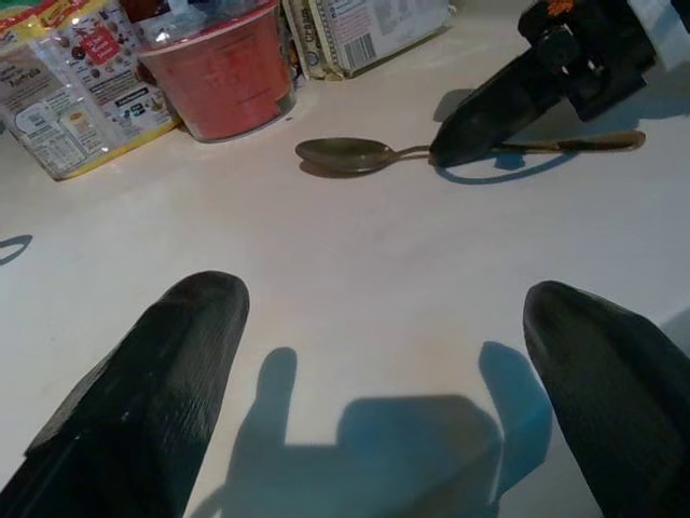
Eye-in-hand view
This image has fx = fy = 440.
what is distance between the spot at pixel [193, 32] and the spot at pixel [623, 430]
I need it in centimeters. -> 46.3 centimeters or so.
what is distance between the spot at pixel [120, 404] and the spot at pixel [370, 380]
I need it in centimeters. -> 10.1 centimeters or so.
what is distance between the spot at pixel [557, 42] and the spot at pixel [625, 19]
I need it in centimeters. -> 2.4 centimeters or so.
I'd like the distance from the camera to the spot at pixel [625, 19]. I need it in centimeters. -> Depth: 17.2 centimeters.
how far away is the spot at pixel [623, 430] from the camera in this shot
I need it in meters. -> Somewhere near 0.068 meters.
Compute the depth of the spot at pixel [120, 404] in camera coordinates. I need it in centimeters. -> Its depth is about 5.9 centimeters.
